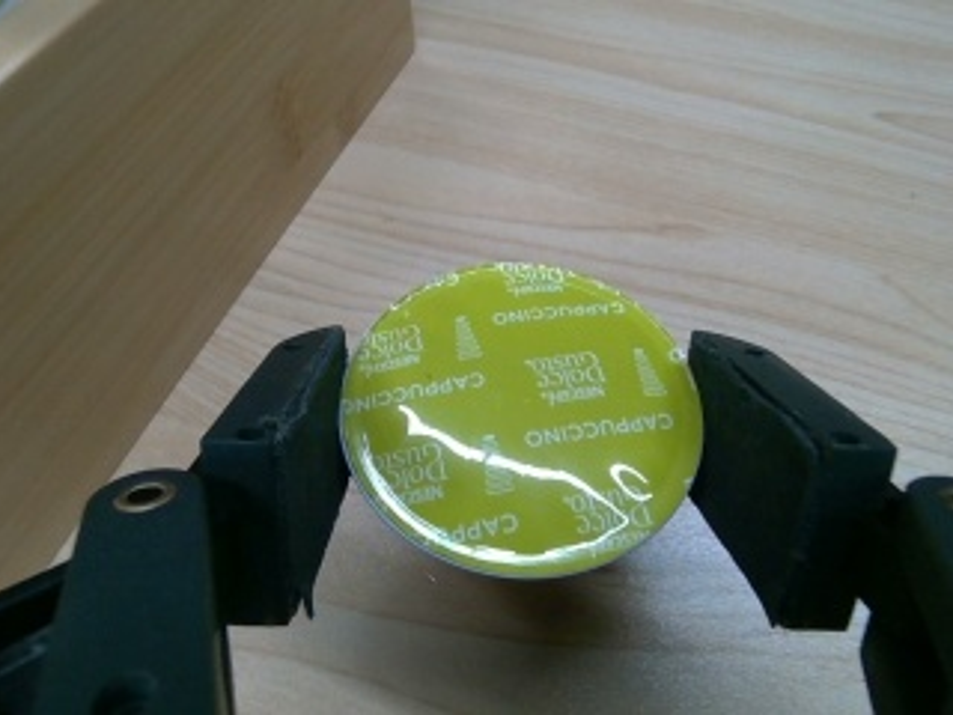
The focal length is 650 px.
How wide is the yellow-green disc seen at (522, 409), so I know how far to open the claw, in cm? 4.8
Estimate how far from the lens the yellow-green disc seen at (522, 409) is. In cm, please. 8.6
